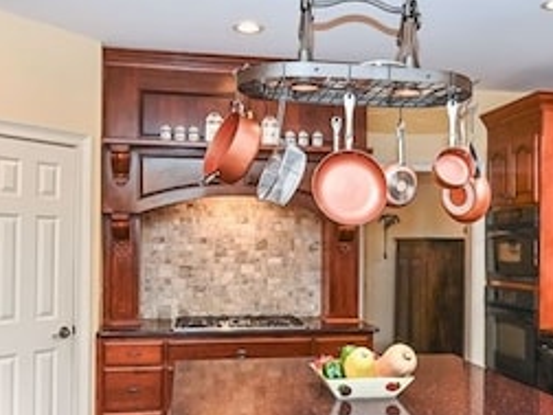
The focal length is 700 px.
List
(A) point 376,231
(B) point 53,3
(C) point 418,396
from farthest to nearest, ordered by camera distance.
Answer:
(A) point 376,231 → (B) point 53,3 → (C) point 418,396

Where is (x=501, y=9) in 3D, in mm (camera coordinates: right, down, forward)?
(1140, -991, 3582)

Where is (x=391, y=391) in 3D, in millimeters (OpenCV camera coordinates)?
(391, 627, 2326)

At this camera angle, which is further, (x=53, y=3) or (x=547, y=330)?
(x=547, y=330)

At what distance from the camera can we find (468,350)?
18.2 ft

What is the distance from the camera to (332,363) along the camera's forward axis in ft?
8.01

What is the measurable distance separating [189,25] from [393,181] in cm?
181

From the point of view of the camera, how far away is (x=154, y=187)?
4503mm

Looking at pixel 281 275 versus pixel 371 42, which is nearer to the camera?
pixel 371 42

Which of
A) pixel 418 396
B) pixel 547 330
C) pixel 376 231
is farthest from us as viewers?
pixel 376 231

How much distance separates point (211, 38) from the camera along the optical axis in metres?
4.23

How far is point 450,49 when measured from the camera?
4298 mm

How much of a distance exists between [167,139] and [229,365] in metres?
1.91

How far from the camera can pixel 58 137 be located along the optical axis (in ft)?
13.6

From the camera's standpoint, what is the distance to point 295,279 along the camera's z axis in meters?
5.03

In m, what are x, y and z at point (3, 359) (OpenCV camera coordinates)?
(-1.47, 0.82, 3.76)

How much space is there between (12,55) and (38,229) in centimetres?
95

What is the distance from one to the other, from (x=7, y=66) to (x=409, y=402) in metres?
2.81

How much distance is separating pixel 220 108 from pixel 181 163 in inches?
17.5

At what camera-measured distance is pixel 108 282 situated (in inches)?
174

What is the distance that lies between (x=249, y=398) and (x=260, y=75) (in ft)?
3.57

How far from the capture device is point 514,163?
15.9ft

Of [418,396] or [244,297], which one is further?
[244,297]
